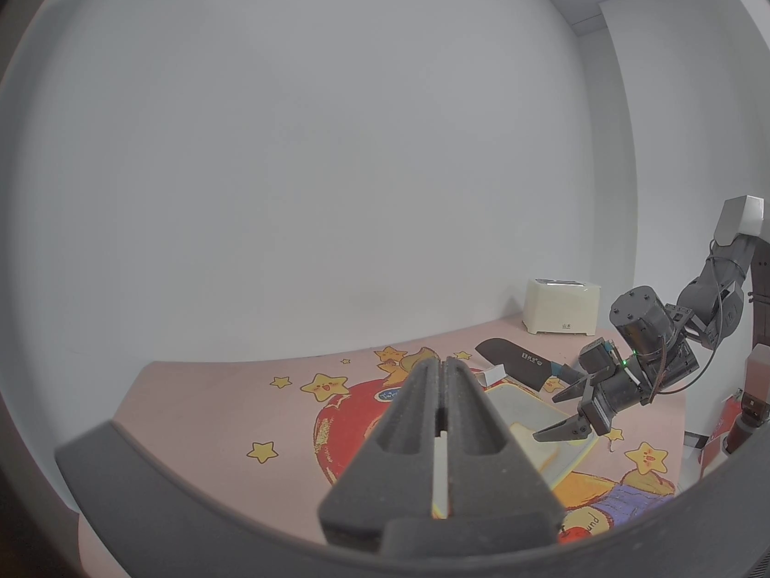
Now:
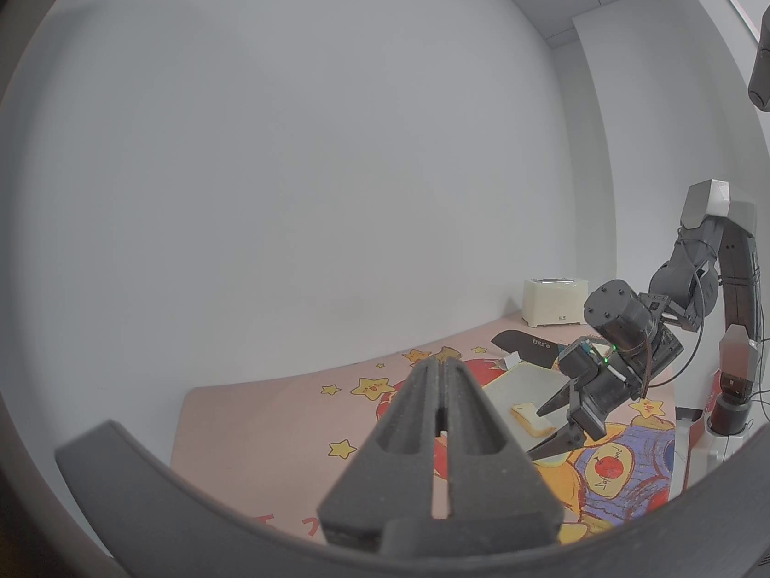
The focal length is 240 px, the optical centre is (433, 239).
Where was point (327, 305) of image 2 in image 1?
[291, 290]
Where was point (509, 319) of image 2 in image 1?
[507, 322]
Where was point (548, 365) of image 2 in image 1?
[537, 385]
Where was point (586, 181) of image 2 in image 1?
[608, 178]
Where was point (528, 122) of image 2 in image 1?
[546, 109]
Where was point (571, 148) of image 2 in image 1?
[594, 142]
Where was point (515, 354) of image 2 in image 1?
[500, 367]
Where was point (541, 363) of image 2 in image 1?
[528, 380]
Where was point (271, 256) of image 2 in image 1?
[233, 232]
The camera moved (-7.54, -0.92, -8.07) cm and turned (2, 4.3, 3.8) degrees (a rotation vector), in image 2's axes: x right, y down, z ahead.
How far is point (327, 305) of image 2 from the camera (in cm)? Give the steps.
Match in image 1: (291, 290)
Lens distortion: too large to triangulate
Depth ≈ 48.0 cm
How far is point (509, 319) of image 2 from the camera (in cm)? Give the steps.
Match in image 1: (507, 322)
Lens distortion: small
Corrected for the turn = (507, 322) rotated by (-2, -4.3, -3.8) degrees = (494, 325)
Parallax in x = 494 − 509 = -15 px
Pixels from centre = 494 − 433 = 61 px
Depth = (focal length × move right − pixels from centre × move ahead) ÷ parallax = (240 × (-7.54) − 61 × (-8.07)) ÷ (-15) = (-1809.6 − (-492.27)) ÷ (-15) = -1317.33 ÷ (-15) = 87.8 cm
